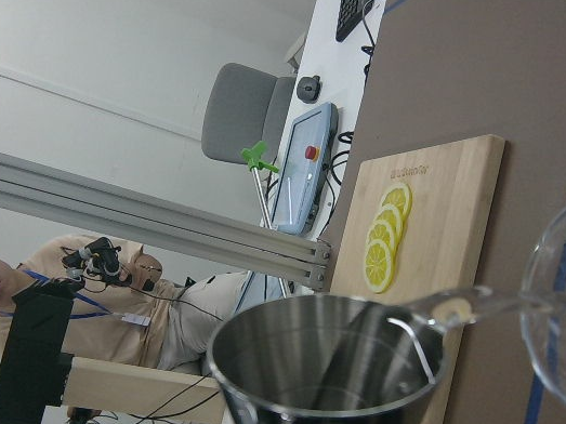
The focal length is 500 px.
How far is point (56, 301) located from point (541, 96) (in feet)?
3.581

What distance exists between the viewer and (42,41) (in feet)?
7.981

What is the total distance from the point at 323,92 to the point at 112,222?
2.524 feet

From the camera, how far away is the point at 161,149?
259.5 cm

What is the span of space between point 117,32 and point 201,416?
2027 millimetres

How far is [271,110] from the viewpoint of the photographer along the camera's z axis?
214.4cm

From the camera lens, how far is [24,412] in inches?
44.67

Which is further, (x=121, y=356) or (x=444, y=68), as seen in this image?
(x=121, y=356)

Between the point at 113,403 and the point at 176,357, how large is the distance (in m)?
0.465

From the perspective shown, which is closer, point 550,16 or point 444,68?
point 550,16

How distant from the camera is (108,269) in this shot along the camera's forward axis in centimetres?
125.4

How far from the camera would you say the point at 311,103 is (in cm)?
130.4

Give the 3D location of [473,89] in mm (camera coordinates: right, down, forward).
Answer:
(195, -126, 522)

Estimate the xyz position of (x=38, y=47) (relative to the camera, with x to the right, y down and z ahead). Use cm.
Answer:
(-117.1, -79.0, 242.5)

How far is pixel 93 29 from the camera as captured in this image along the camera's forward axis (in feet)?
8.270

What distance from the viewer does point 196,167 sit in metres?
2.656

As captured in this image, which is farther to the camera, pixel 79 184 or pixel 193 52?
pixel 193 52

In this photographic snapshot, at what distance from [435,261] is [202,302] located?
3.851ft

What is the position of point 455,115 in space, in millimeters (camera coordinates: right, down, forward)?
(182, -102, 537)

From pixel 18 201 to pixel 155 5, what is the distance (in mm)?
2334

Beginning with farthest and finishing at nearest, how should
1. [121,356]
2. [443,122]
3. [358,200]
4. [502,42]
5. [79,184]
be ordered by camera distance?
[121,356] → [358,200] → [79,184] → [443,122] → [502,42]

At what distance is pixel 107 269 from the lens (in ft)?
4.113

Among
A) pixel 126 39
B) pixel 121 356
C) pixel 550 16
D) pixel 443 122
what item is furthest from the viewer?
pixel 126 39
